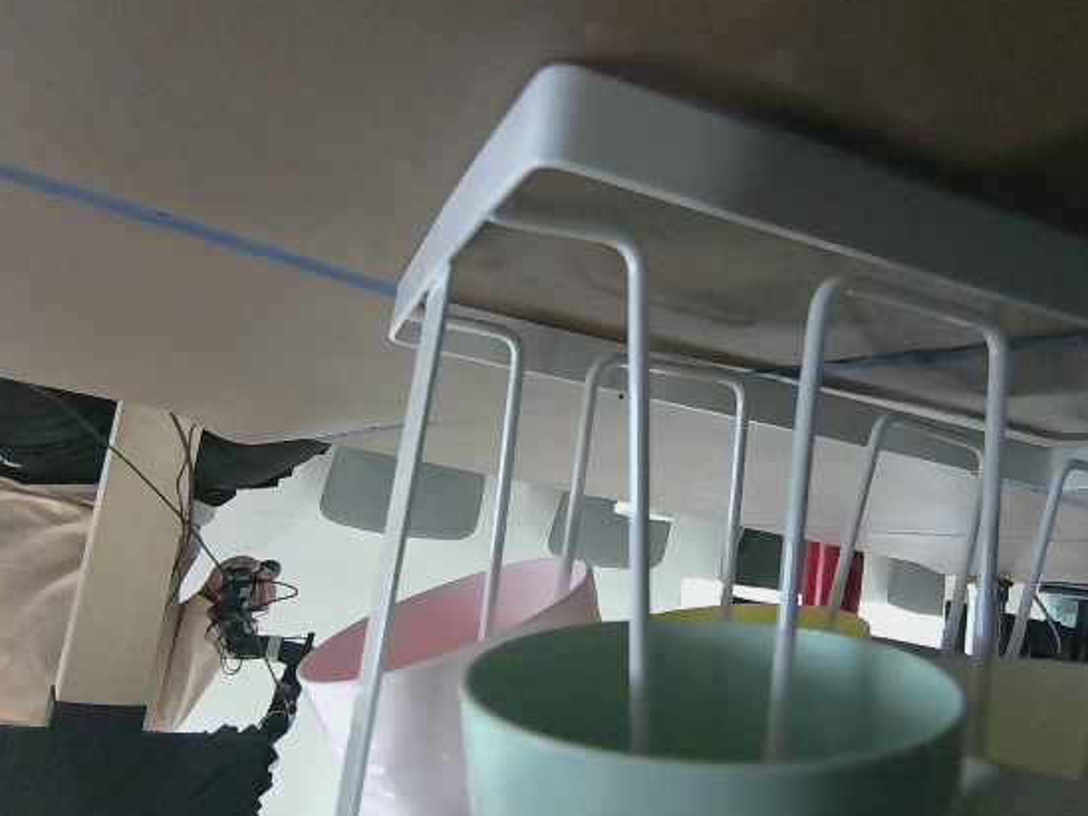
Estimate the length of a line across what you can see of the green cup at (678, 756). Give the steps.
Real size: about 6.8 cm
Opposite edges: (467, 756), (959, 756)
Apparent size = 959 - 467 = 492 px
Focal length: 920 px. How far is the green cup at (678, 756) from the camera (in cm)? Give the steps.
Depth = focal length * real size / apparent size = 920 * 6.8 / 492 = 12.7 cm
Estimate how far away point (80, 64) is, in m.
0.144
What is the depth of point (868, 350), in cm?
23.8
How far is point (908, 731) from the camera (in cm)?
14.8
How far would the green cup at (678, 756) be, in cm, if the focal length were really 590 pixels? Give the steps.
Depth = focal length * real size / apparent size = 590 * 6.8 / 492 = 8.2 cm
